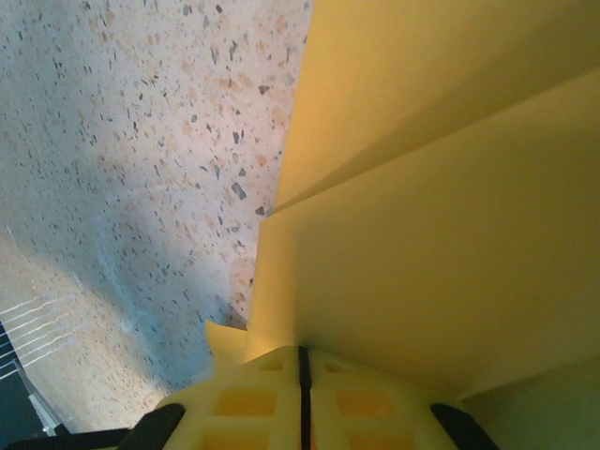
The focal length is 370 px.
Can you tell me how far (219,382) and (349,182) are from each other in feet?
0.148

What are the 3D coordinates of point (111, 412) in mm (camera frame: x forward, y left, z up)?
(271, 142, -137)

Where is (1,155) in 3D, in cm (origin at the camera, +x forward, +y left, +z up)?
(21.6, 17.8, 4.4)

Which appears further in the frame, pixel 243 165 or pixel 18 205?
pixel 18 205

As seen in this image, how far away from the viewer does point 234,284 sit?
0.339ft

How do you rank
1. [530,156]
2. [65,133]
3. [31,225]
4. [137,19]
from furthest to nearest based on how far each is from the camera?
1. [31,225]
2. [65,133]
3. [137,19]
4. [530,156]

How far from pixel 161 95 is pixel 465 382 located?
94 mm

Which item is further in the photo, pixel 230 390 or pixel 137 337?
pixel 137 337

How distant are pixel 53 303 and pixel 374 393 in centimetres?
28.1

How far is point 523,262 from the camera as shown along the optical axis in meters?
0.052

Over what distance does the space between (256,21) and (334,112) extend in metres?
0.023

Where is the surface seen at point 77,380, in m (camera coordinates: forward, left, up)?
(0.315, 0.194, -0.131)

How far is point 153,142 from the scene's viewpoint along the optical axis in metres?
0.104

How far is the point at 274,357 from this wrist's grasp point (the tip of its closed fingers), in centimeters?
1.5

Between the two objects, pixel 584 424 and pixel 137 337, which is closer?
pixel 584 424

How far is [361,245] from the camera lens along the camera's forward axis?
0.069 metres

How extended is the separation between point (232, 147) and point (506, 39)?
0.185 ft

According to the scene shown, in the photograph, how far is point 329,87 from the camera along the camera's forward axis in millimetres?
62

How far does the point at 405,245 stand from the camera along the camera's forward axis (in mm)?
63

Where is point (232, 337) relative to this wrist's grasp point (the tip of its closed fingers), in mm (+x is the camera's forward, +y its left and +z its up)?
(20, 23, 1)

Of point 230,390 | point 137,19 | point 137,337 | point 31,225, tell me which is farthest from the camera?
point 31,225

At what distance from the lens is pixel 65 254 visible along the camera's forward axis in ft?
0.664

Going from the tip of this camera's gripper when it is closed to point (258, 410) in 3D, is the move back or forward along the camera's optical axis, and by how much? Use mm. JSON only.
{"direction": "back", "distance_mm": 25}

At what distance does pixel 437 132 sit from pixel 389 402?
4.7cm

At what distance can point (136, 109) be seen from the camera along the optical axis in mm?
104

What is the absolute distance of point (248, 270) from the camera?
0.317ft

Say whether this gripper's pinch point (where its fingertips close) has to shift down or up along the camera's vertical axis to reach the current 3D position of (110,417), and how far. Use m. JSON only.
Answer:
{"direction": "down", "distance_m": 0.111}
